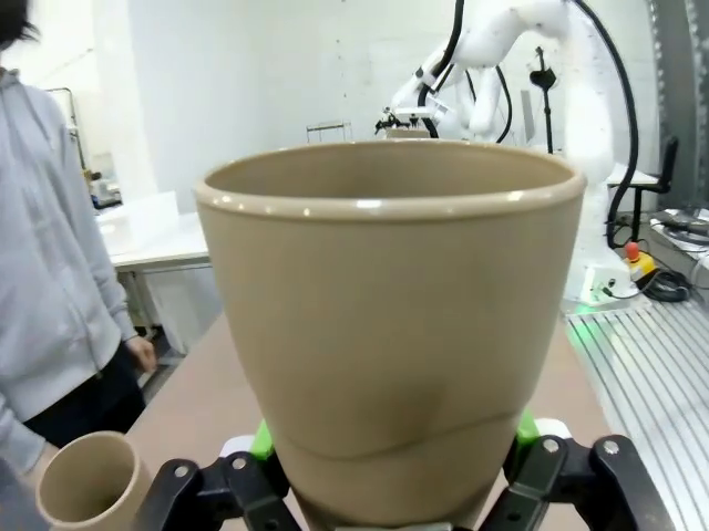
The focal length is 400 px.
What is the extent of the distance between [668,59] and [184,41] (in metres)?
3.881

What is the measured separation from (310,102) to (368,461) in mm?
3700

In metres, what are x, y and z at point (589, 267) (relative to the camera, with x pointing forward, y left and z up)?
(0.805, -0.528, 0.016)

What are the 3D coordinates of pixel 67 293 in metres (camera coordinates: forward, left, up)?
(0.544, 0.477, -0.032)

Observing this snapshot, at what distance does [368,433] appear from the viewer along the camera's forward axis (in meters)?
0.069

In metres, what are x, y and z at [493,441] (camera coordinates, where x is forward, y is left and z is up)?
(0.079, -0.030, -0.036)

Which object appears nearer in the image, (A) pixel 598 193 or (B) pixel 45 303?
(B) pixel 45 303

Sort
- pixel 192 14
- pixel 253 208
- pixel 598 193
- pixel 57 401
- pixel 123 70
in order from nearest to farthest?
pixel 253 208, pixel 57 401, pixel 598 193, pixel 123 70, pixel 192 14

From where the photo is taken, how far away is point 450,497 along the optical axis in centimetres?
8.3

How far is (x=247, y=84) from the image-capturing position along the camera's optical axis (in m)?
2.896

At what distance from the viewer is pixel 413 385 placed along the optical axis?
0.204ft

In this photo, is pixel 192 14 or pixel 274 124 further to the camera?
pixel 274 124

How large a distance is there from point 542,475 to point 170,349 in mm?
2675

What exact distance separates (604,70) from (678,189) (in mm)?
3193

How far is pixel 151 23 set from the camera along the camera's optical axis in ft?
5.475

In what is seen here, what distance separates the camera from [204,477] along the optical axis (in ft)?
0.296

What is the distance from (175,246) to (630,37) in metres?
4.008

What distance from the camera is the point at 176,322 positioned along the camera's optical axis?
7.218 feet

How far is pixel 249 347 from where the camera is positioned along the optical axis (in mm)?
71

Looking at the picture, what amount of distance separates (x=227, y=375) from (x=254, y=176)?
52.8 centimetres

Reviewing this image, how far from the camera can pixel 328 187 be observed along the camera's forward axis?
10.9cm

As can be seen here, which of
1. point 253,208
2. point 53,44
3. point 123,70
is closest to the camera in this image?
point 253,208

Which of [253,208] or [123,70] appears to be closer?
[253,208]
